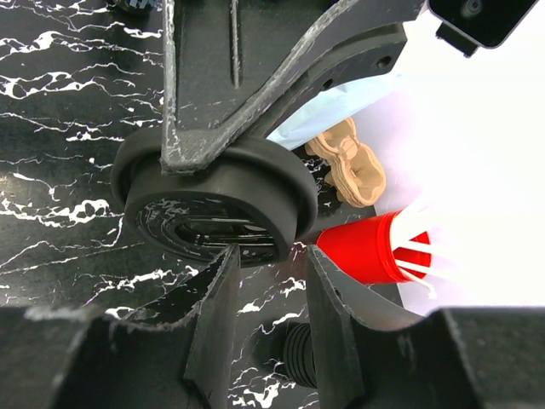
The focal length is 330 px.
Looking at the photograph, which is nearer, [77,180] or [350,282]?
[350,282]

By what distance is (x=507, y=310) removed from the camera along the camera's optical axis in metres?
0.03

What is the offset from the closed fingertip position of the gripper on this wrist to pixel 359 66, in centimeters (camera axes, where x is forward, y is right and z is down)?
(0.0, 4.0, -8.3)

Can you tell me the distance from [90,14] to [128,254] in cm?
32.8

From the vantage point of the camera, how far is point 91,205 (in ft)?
1.30

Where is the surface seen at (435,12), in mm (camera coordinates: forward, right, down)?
(163, 79, -97)

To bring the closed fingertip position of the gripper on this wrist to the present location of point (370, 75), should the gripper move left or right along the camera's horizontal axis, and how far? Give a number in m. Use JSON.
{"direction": "right", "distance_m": 0.047}

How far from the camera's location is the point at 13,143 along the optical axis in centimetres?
36.5

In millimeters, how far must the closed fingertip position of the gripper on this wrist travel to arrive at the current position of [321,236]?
450

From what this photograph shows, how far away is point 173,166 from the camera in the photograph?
0.10 metres

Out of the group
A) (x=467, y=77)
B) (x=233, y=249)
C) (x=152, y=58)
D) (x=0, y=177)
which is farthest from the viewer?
(x=467, y=77)

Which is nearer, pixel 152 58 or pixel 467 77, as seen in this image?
pixel 152 58

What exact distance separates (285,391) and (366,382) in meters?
0.49

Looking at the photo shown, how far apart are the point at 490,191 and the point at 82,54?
2.046 ft

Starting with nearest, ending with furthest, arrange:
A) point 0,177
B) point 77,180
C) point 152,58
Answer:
point 0,177, point 77,180, point 152,58

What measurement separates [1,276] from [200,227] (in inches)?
12.92

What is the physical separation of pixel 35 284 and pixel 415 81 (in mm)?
634

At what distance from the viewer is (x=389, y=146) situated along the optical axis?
2.134 ft

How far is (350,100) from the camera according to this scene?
15.76 inches

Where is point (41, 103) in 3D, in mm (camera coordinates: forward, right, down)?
(389, -277, -123)

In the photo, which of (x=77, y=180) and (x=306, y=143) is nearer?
(x=77, y=180)

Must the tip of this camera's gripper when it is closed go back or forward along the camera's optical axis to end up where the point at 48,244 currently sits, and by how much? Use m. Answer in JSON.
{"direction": "forward", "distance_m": 0.214}

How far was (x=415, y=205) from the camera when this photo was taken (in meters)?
0.48

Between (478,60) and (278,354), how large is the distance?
1.768 feet

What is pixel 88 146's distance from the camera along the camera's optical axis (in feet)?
1.34

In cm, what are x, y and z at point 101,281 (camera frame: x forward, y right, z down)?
(38.5, -20.3, 8.5)

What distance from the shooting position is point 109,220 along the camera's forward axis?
0.41m
